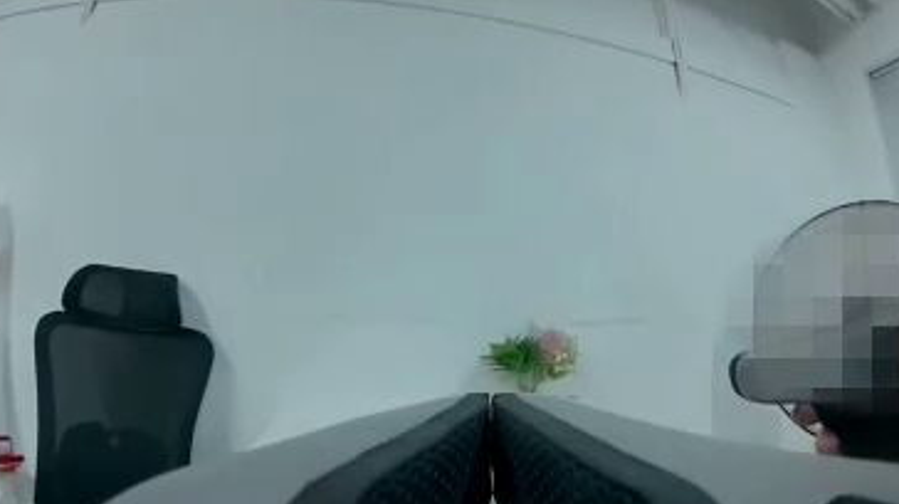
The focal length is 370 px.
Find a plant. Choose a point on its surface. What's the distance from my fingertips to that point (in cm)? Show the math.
Where the fingertips would meet: pixel (506, 383), depth ≈ 11.0 cm
Plant: pixel (529, 361), depth ≈ 94.0 cm
Forward = object depth - fingertip depth = 94.0 - 11.0 = 83.0 cm
Right of the fingertips ≈ 12.0 cm
Down from the fingertips ≈ 34.3 cm
Distance = sqrt(forward^2 + right^2 + down^2) = sqrt(83.0^2 + 12.0^2 + 34.3^2) = 90.6 cm
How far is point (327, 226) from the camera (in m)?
1.019
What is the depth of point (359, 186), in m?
1.063
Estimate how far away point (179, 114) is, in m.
0.967
